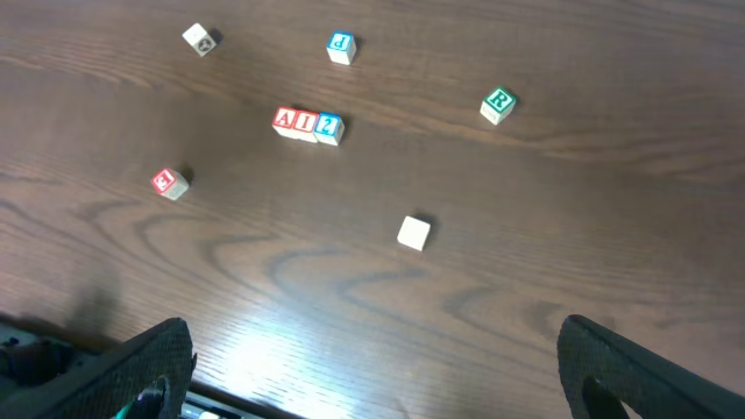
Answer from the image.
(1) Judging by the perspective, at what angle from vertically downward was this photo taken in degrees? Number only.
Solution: 16
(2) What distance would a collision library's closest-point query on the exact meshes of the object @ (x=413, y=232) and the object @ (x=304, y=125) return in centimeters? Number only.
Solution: 16.8
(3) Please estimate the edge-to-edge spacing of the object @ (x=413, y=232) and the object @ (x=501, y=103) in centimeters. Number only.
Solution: 16.2
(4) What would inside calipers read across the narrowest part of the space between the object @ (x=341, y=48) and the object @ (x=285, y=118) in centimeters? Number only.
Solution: 9.8
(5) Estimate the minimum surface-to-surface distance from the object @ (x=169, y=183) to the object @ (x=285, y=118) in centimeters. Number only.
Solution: 14.6
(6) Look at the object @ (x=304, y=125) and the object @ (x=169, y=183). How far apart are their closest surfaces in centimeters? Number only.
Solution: 16.3
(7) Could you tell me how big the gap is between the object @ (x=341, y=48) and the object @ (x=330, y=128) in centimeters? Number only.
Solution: 9.5
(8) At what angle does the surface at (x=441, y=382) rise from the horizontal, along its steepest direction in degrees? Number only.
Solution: 0
